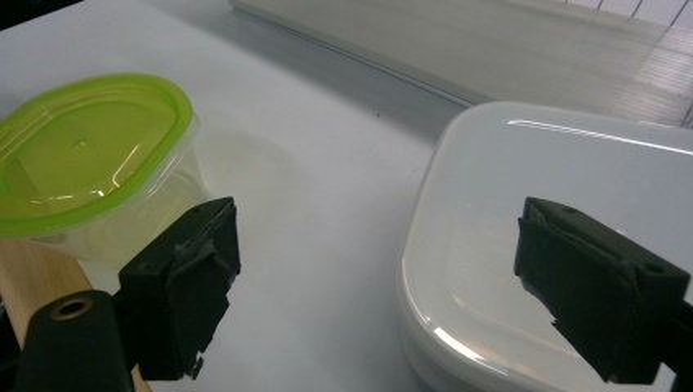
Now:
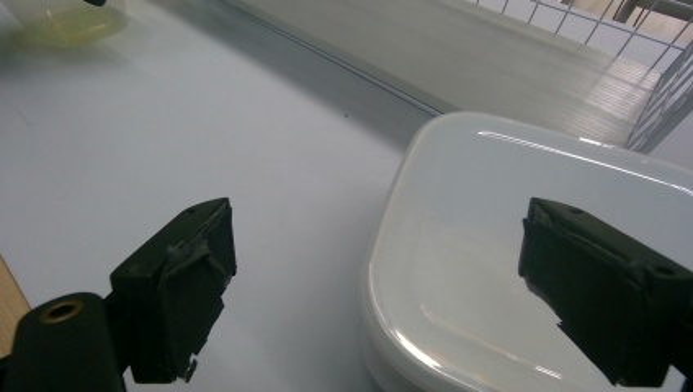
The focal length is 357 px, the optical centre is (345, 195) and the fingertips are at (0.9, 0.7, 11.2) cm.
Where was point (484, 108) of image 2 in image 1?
[519, 96]
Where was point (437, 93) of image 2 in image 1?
[469, 85]
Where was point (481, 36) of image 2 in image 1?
[513, 22]
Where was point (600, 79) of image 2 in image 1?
[651, 53]
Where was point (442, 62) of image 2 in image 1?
[473, 53]
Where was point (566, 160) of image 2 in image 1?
[610, 144]
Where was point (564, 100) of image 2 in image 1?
[609, 79]
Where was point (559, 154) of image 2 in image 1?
[603, 138]
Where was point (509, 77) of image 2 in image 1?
[545, 61]
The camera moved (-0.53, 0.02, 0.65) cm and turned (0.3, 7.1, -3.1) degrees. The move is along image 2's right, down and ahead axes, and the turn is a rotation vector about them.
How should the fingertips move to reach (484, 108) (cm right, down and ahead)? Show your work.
Same point in image 1: (519, 96)
Lens distortion: small
Corrected for the turn = (519, 96) rotated by (-0.3, -7.1, 3.1) degrees = (472, 111)
Disparity in x = 472 - 484 = -12 px
Pixels from centre = 472 - 345 = 127 px
Depth = (focal length * move right - pixels from centre * move ahead) / disparity = (357 * (-0.53) - 127 * 0.65) / (-12) = (-189.21 - 82.55) / (-12) = -271.76 / (-12) = 22.6 cm
Right of the camera = (x - centre x) * depth / focal length = (484 - 345) * 22.6 / 357 = 8.8 cm
Down from the camera = (y - centre y) * depth / focal length = (108 - 195) * 22.6 / 357 = -5.5 cm
From the fingertips = (right, down, depth) - fingertips = (8.8, -5.5, 22.6) - (0.9, 0.7, 11.2) = (7.9, -6.2, 11.4) cm
If I closed now, would that point be between the fingertips? no
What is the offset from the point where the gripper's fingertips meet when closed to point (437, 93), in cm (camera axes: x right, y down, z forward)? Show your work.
Same point in image 1: (469, 85)
Lens distortion: small
Corrected for the turn = (469, 85) rotated by (-0.3, -7.1, 3.1) degrees = (427, 96)
Disparity in x = 427 - 437 = -10 px
Pixels from centre = 427 - 345 = 82 px
Depth = (focal length * move right - pixels from centre * move ahead) / disparity = (357 * (-0.53) - 82 * 0.65) / (-10) = (-189.21 - 53.3) / (-10) = -242.51 / (-10) = 24.3 cm
Right of the camera = (x - centre x) * depth / focal length = (437 - 345) * 24.3 / 357 = 6.3 cm
Down from the camera = (y - centre y) * depth / focal length = (93 - 195) * 24.3 / 357 = -6.9 cm
From the fingertips = (right, down, depth) - fingertips = (6.3, -6.9, 24.3) - (0.9, 0.7, 11.2) = (5.4, -7.6, 13.1) cm
If I closed now, would that point be between the fingertips? no
